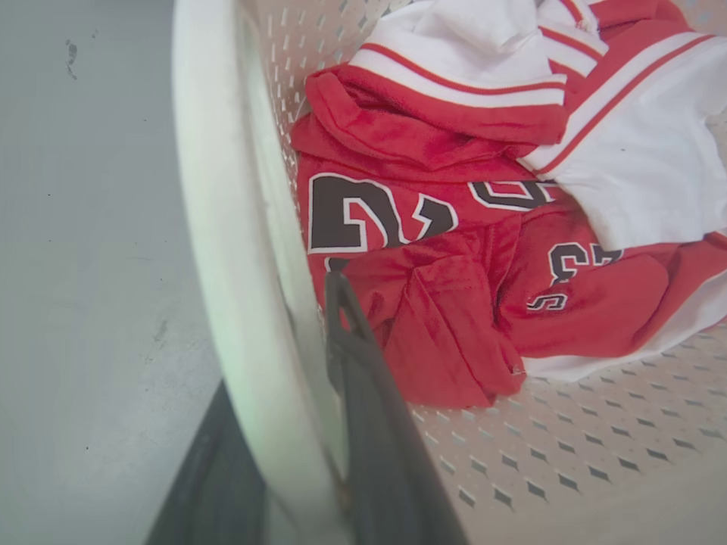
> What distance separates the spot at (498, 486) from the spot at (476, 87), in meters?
0.197 meters
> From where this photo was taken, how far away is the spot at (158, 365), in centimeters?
22.4 centimeters
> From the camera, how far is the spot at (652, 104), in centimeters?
22.1 centimeters
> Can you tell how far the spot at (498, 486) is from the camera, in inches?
6.4 inches
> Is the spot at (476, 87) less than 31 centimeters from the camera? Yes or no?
yes
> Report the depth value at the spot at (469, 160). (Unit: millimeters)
226 millimeters
